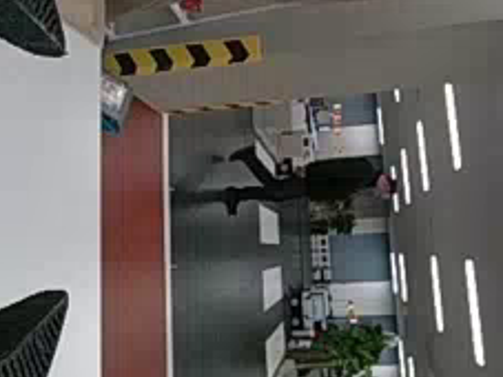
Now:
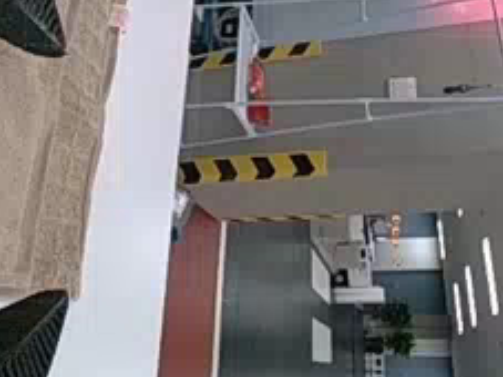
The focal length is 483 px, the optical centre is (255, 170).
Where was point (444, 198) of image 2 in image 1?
[373, 79]
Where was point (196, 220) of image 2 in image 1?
[135, 113]
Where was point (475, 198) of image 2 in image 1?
[406, 76]
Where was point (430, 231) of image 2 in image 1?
[370, 119]
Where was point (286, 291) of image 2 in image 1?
[233, 180]
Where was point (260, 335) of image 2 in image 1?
[209, 221]
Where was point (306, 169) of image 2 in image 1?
[241, 55]
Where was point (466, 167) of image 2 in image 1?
[392, 47]
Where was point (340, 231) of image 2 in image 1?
[282, 122]
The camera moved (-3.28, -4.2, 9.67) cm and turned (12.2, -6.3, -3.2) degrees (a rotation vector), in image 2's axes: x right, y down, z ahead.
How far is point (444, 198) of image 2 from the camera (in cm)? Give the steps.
Same point in image 1: (373, 79)
Lens distortion: small
With the camera's turn undone = (373, 79) rotated by (-12.2, 6.3, 3.2) degrees = (431, 190)
Parallax in x = 431 - 444 = -13 px
Pixels from centre = 431 - 255 = 176 px
Depth = (focal length · move right - pixels from centre · move ahead) / parallax = (483 · (-3.28) - 176 · 9.67) / (-13) = (-1584.24 - 1701.92) / (-13) = -3286.16 / (-13) = 252.8 cm
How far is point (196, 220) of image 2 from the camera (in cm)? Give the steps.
Same point in image 1: (135, 113)
Lens distortion: small
With the camera's turn undone = (135, 113) rotated by (-12.2, 6.3, 3.2) degrees = (191, 211)
Parallax in y = 211 - 220 = -9 px, too small to triangulate
Depth ≈ 279.9 cm
